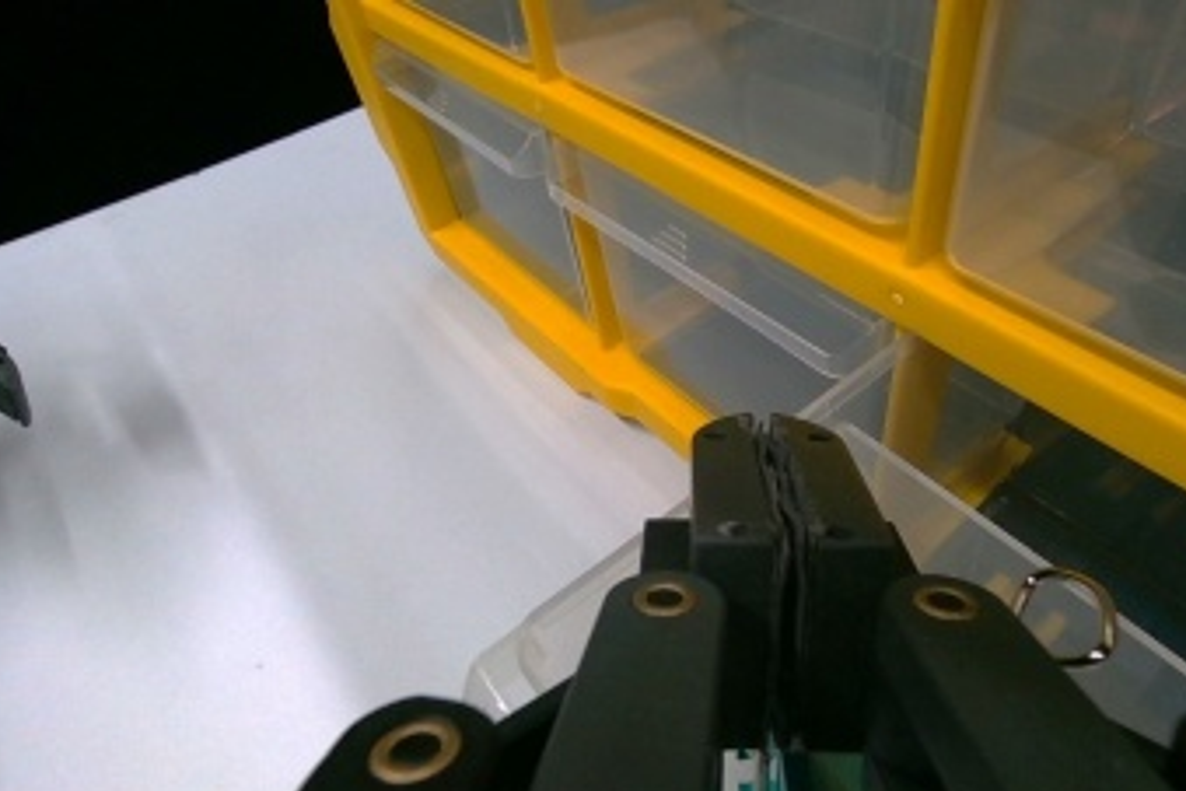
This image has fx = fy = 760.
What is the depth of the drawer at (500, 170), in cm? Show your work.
Actual size ≈ 9.0 cm
Endpoints: (447, 78), (585, 318)
Size in the image = √((585 - 447)² + (318 - 78)²) = 277 px
Distance from the camera = focal length · actual size / size in the image = 760 · 9.0 / 277 = 24.7 cm
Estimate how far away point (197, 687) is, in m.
0.226
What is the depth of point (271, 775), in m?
0.206
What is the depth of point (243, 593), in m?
0.247
